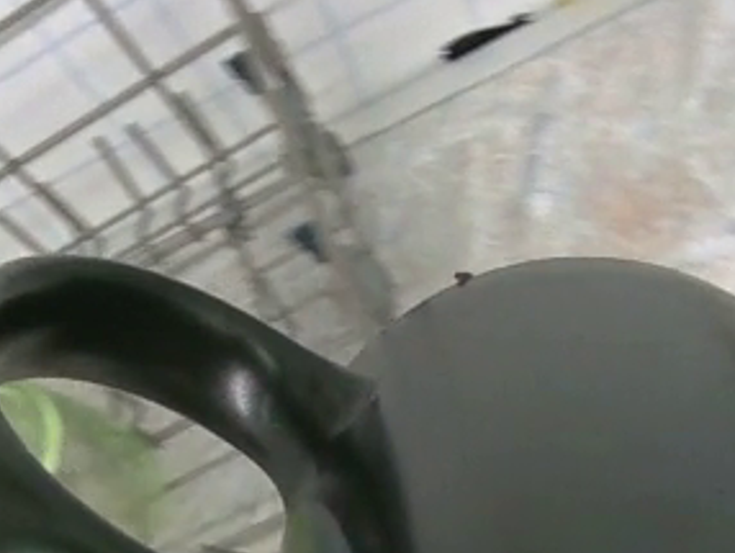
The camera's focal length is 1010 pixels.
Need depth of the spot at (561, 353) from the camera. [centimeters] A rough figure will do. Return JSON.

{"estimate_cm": 10}

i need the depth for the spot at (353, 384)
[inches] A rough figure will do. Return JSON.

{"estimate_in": 4}

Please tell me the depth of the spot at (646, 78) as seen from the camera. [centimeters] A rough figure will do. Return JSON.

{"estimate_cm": 52}

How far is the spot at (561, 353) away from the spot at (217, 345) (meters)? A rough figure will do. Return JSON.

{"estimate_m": 0.04}

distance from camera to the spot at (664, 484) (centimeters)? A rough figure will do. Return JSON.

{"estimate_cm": 8}

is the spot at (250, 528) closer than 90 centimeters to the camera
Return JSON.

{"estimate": true}

